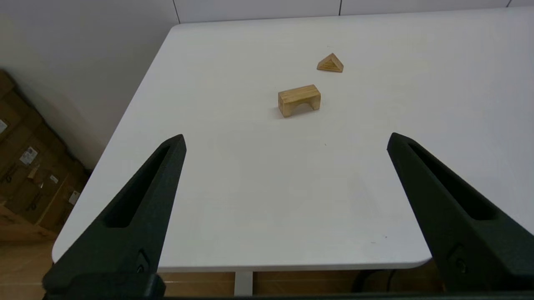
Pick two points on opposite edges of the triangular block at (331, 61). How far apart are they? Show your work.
True span: about 3.8 cm
Edges: (321, 60), (341, 63)
Span in pixels = sqrt((341 - 321)^2 + (63 - 60)^2) = 20 px
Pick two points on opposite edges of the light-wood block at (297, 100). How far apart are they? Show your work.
True span: about 6.6 cm
Edges: (278, 105), (320, 95)
Span in pixels = sqrt((320 - 278)^2 + (105 - 95)^2) = 43 px
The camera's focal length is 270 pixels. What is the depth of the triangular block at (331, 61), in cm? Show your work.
Depth = focal length * true span / span in pixels = 270 * 3.8 / 20 = 51.3 cm
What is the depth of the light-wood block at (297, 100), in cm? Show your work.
Depth = focal length * true span / span in pixels = 270 * 6.6 / 43 = 41.4 cm
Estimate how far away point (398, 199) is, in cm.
31.9
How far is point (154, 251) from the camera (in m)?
0.085
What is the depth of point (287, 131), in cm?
40.3
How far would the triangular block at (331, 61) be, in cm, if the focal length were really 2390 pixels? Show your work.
Depth = focal length * true span / span in pixels = 2390 * 3.8 / 20 = 454.1 cm
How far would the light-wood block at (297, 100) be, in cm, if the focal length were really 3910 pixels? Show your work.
Depth = focal length * true span / span in pixels = 3910 * 6.6 / 43 = 600.1 cm
